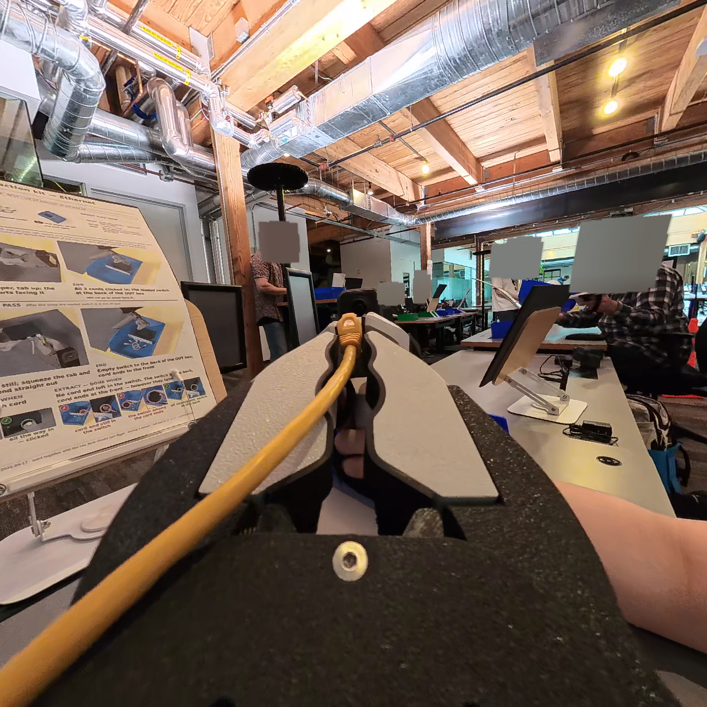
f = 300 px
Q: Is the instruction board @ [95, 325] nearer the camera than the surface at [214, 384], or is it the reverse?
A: The instruction board @ [95, 325].
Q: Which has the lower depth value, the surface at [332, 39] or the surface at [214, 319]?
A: The surface at [214, 319].
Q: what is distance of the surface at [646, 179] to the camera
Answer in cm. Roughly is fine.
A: 453 centimetres.
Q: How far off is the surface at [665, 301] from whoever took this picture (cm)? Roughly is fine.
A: 166 centimetres.
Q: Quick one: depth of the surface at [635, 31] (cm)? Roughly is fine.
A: 222 centimetres.
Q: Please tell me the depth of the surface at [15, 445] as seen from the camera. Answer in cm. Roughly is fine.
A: 32 centimetres.
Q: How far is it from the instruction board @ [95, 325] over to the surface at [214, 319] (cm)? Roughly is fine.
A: 62 centimetres.
